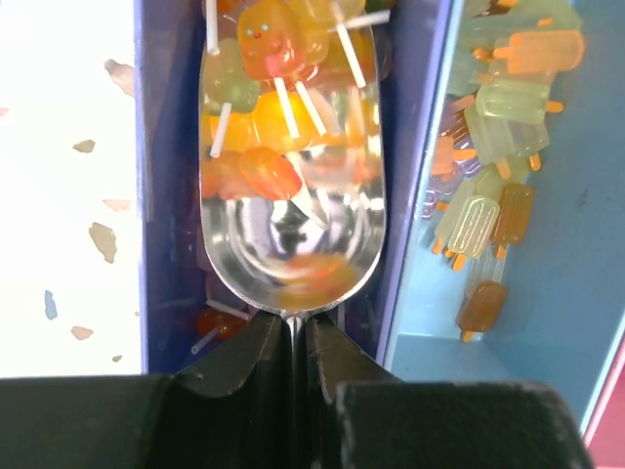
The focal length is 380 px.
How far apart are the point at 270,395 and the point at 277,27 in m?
0.102

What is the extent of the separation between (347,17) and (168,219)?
8.4 centimetres

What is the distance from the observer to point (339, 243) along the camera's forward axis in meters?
0.121

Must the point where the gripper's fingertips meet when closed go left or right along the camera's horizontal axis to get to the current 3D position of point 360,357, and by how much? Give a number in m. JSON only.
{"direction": "right", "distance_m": 0.018}

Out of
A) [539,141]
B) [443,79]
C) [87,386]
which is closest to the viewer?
[87,386]

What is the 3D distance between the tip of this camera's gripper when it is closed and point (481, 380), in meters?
0.095

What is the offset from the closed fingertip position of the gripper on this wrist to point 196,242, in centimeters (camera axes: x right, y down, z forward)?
(-3.9, -2.2, 0.0)

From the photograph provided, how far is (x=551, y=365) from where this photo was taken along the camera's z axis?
6.01 inches

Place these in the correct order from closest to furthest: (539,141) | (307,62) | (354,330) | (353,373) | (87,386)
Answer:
(87,386) → (353,373) → (307,62) → (354,330) → (539,141)

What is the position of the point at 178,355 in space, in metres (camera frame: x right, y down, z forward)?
(-0.053, 0.044, 0.142)

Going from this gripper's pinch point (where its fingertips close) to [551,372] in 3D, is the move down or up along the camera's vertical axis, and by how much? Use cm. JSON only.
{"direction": "down", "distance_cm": 3.0}

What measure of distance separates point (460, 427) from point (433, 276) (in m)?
0.162

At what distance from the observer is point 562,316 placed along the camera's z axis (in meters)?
0.149

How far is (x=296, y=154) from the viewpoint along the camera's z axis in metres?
0.121

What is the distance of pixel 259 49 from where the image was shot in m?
0.115

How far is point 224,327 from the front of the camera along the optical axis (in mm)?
170

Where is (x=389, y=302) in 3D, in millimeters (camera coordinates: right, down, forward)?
(21, 20, 116)

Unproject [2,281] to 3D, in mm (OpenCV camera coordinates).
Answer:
(-155, 22, 184)

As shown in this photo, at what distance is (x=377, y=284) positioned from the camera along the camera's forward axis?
0.124 m

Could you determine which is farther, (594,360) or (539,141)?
(539,141)

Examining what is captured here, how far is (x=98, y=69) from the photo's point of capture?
158 millimetres

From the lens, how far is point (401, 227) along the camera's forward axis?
11.2 centimetres

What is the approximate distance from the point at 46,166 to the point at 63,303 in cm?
6.8

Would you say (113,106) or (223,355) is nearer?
(223,355)

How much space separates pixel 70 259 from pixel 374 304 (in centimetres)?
15.0

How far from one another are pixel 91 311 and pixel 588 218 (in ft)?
0.739
